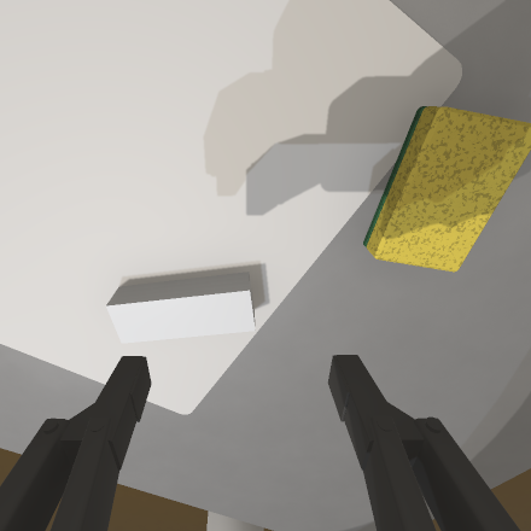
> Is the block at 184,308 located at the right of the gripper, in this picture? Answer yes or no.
No.
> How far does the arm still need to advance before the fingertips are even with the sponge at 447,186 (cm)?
Roughly 8.9 centimetres.
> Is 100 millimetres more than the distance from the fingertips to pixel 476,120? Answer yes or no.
No.
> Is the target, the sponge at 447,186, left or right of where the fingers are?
Right.
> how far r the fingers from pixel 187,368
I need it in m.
Roughly 0.179 metres.
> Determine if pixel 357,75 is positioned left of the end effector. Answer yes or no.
No.
